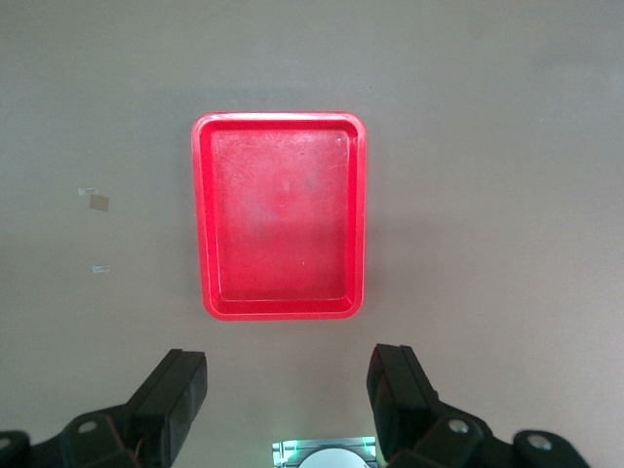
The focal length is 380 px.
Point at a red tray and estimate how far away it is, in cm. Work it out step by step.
Position in the image: (280, 177)
Edge pixels: (278, 113), (280, 319)
Span in the image = sqrt((280 - 278)^2 + (319 - 113)^2) = 206 px
Physical span: about 32.8 cm
Distance = focal length * physical span / span in the image = 380 * 32.8 / 206 = 60.5 cm
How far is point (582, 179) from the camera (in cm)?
62.0
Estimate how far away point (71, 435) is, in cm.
13.0
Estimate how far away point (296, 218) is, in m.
0.622
